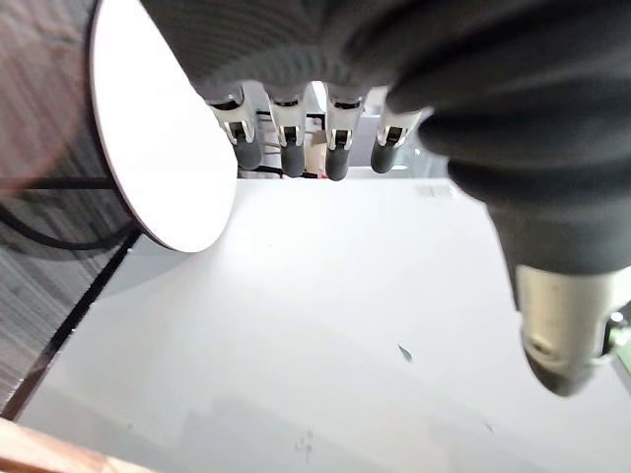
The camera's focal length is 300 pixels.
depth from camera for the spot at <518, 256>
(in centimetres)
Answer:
7.2 cm
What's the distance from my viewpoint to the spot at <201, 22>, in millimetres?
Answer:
63 mm
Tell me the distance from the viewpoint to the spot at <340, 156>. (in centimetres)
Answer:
18.2 cm
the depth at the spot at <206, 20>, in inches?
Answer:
2.5 in
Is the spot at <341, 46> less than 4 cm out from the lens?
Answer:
no
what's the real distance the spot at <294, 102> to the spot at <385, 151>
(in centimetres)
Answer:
5.9 cm
